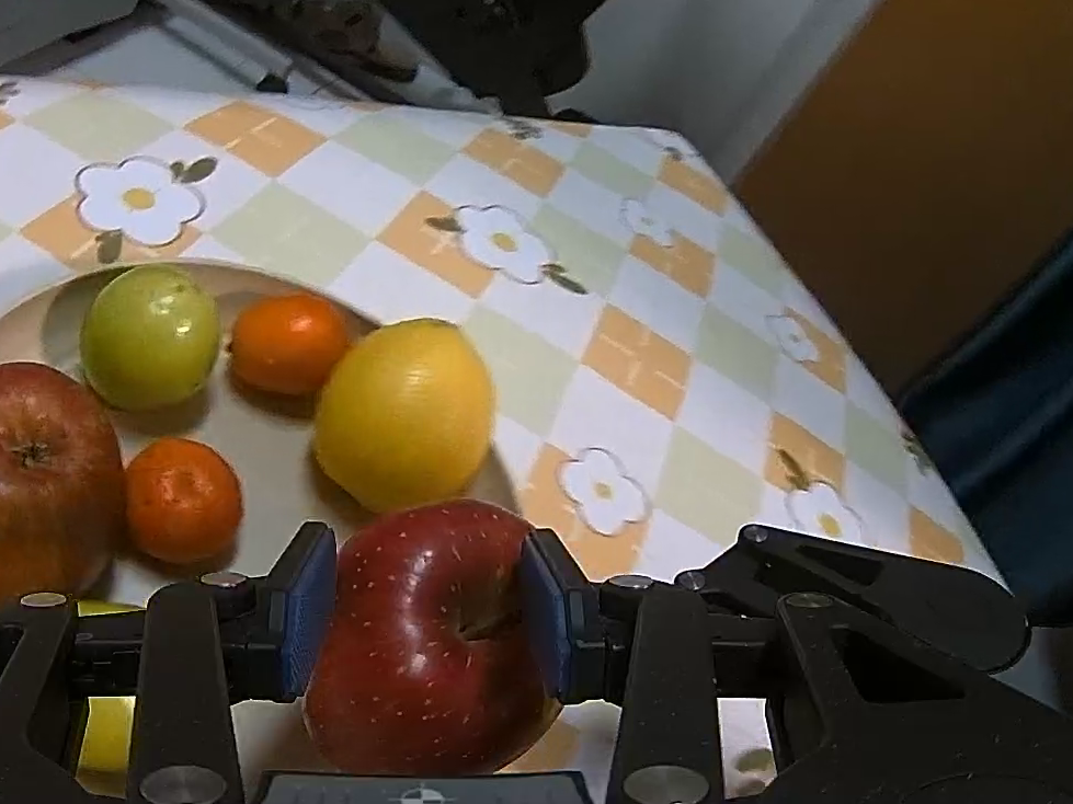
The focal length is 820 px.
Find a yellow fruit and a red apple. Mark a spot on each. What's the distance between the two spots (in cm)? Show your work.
Yellow fruit: at (407, 410), depth ~ 24.6 cm
Red apple: at (16, 470), depth ~ 17.7 cm
Offset across the image ~ 9.3 cm
Depth offset = 24.6 - 17.7 = 6.9 cm
Distance = sqrt(offset across the image**2 + depth offset**2) = sqrt(9.3**2 + 6.9**2) = 11.6 cm
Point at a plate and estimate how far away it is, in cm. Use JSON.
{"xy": [261, 435], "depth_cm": 27.6}
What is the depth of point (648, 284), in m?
0.440
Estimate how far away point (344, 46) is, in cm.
135.4
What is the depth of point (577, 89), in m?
1.424
